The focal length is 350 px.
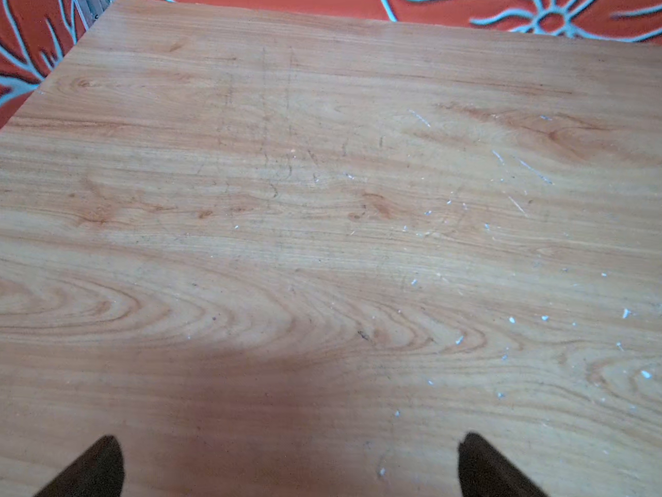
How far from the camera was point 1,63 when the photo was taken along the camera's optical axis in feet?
0.936

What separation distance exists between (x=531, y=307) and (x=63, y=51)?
0.496 meters

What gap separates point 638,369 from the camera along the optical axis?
0.195 m

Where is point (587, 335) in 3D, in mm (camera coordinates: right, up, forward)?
(134, -43, 202)

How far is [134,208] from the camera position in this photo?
0.214 m

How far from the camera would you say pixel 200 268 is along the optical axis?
196 mm

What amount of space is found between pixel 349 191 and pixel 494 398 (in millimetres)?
139

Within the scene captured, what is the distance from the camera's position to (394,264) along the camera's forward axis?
0.213m

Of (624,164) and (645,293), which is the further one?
(624,164)

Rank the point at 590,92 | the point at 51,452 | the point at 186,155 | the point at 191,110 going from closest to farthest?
the point at 51,452 < the point at 186,155 < the point at 191,110 < the point at 590,92

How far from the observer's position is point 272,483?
0.474ft

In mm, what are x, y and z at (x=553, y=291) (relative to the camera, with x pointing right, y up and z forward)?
(125, -23, 215)

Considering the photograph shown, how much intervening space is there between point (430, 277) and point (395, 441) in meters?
0.088

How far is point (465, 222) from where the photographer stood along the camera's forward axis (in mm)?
237

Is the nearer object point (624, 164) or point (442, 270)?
point (442, 270)

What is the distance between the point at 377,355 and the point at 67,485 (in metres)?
0.140

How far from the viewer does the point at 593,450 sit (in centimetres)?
17.0

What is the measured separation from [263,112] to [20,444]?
248 mm

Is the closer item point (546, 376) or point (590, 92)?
point (546, 376)

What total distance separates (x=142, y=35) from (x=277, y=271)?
29.4 cm

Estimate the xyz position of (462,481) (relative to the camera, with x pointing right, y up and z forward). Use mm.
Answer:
(35, -58, 97)

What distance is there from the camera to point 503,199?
25.2 cm

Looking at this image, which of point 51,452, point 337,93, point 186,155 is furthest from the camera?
point 337,93
